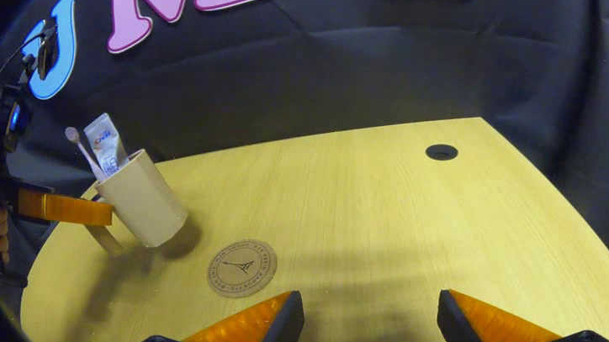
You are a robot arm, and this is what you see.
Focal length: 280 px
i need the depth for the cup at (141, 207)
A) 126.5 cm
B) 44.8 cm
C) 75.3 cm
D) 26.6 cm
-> D)
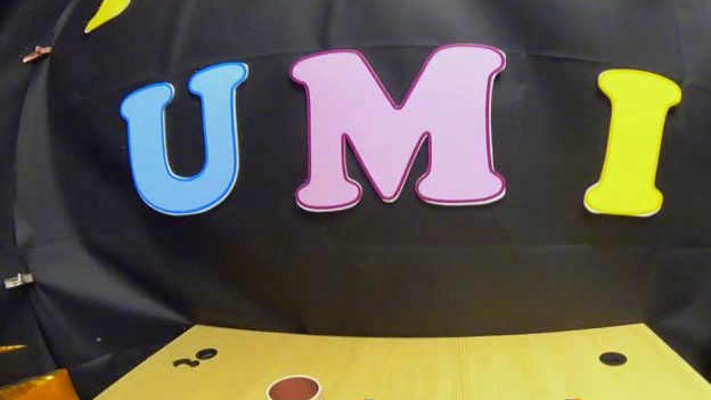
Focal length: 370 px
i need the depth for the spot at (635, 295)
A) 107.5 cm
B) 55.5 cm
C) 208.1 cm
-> B)
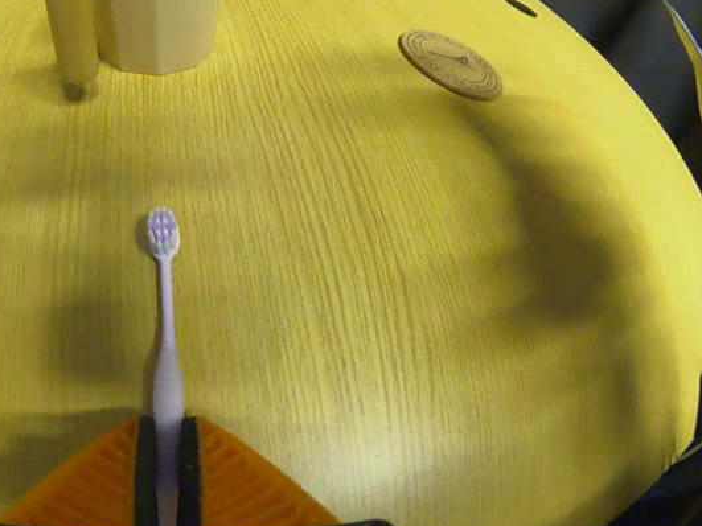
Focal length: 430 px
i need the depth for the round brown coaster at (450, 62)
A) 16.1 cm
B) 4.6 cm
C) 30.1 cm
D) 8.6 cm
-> C)
